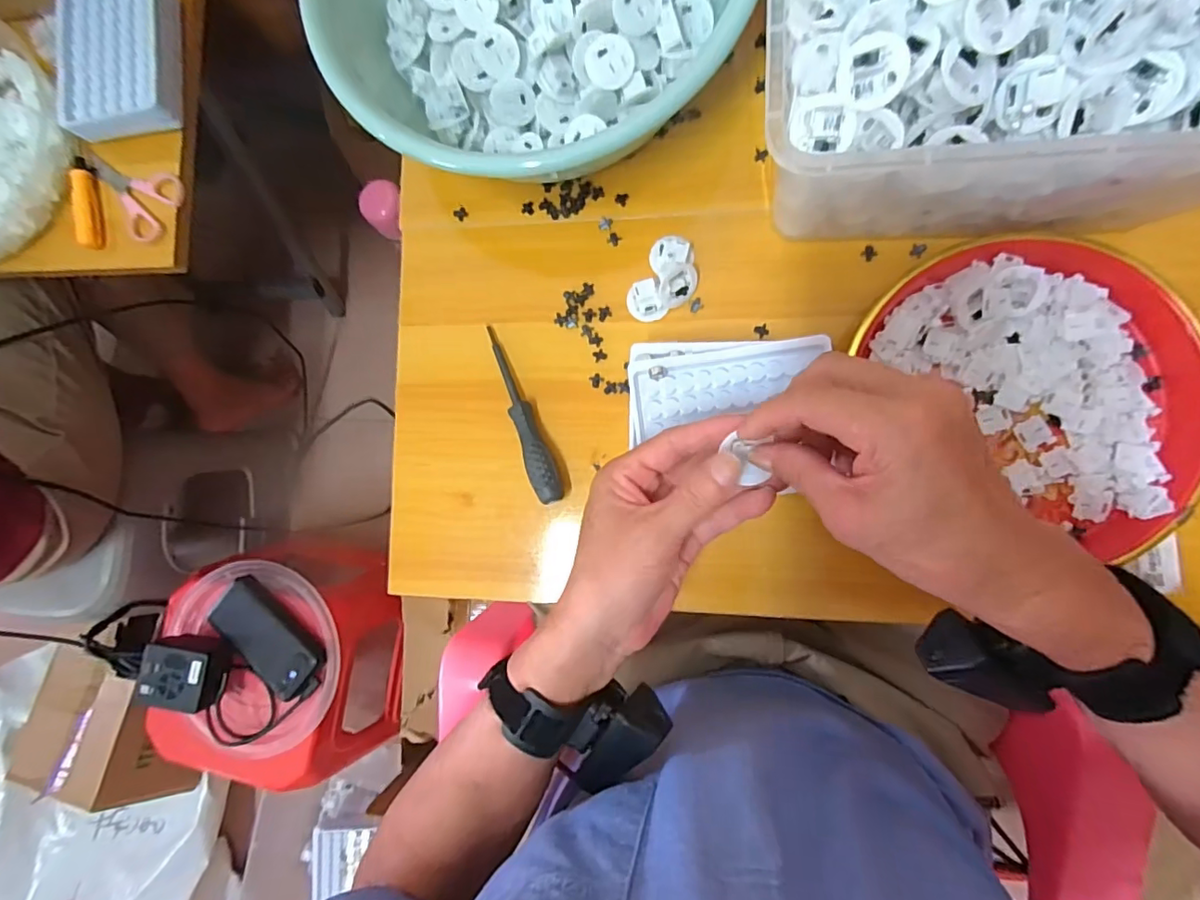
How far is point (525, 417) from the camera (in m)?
0.401
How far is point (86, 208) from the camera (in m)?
0.472
